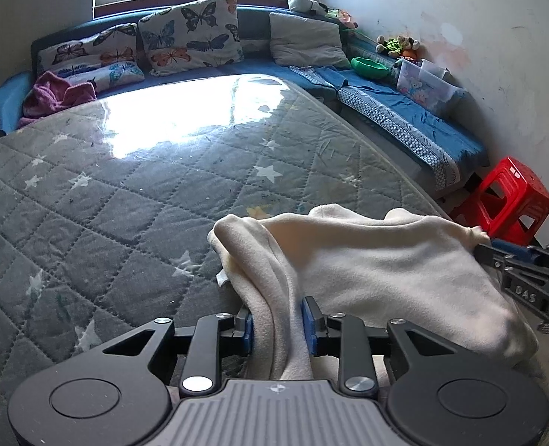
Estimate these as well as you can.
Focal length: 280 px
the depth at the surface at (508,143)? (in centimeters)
about 123.7 centimeters

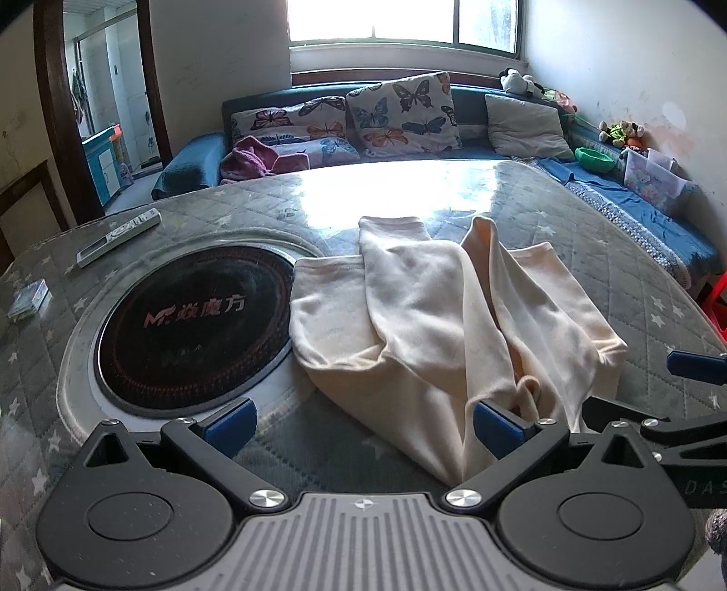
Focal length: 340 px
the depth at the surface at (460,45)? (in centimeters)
about 207.7 centimeters

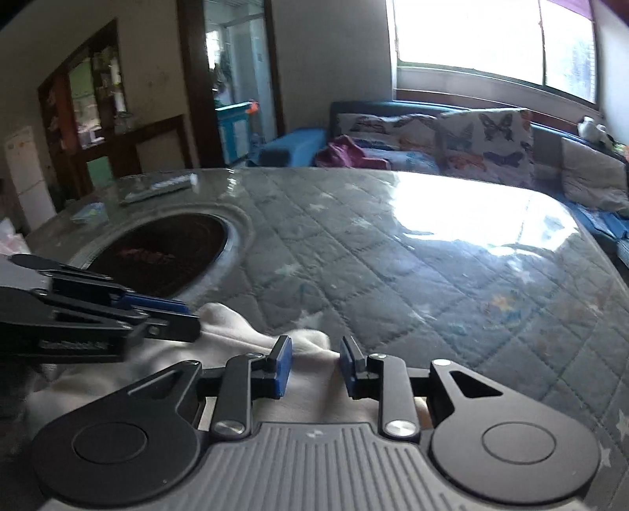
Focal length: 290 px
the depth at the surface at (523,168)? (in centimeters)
about 132.7 centimeters

